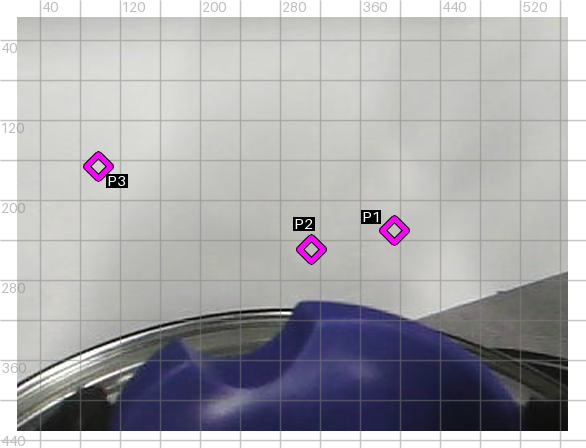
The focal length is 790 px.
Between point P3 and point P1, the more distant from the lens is point P1.
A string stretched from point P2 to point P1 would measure 7cm.
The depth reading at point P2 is 50cm.
